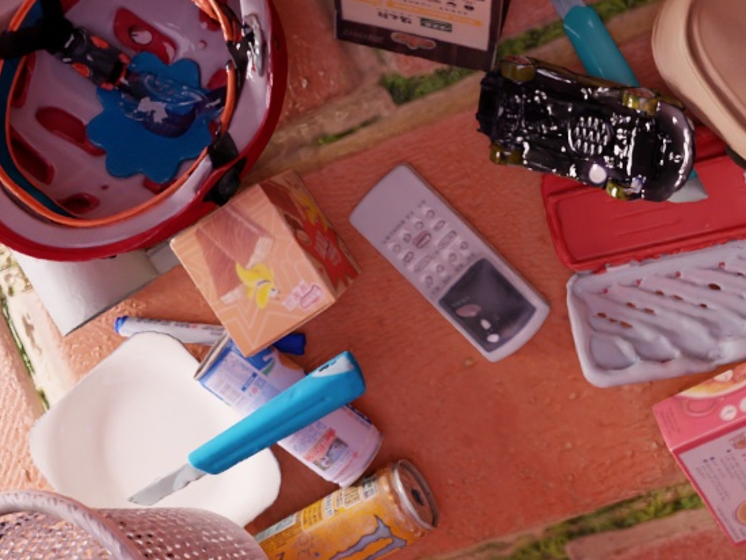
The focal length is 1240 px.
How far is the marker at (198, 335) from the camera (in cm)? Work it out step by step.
Edges: (112, 325), (306, 344)
Real span across the line of sight: about 14.4 cm
Apparent span = sqrt((306 - 112)^2 + (344 - 325)^2) = 195 px
Depth = focal length * real span / apparent span = 1240 * 14.4 / 195 = 91.6 cm
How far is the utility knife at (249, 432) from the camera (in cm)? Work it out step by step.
Edges: (139, 506), (358, 364)
Real span across the line of sight: about 18.0 cm
Apparent span = sqrt((358 - 139)^2 + (506 - 364)^2) = 261 px
Depth = focal length * real span / apparent span = 1240 * 18.0 / 261 = 85.5 cm
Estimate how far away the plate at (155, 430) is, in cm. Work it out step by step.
Edges: (105, 357), (248, 524)
Real span across the line of sight: about 16.6 cm
Apparent span = sqrt((248 - 105)^2 + (524 - 357)^2) = 220 px
Depth = focal length * real span / apparent span = 1240 * 16.6 / 220 = 93.6 cm
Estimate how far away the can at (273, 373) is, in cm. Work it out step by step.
Edges: (212, 346), (370, 466)
Real span across the line of sight: about 14.1 cm
Apparent span = sqrt((370 - 212)^2 + (466 - 346)^2) = 198 px
Depth = focal length * real span / apparent span = 1240 * 14.1 / 198 = 88.3 cm
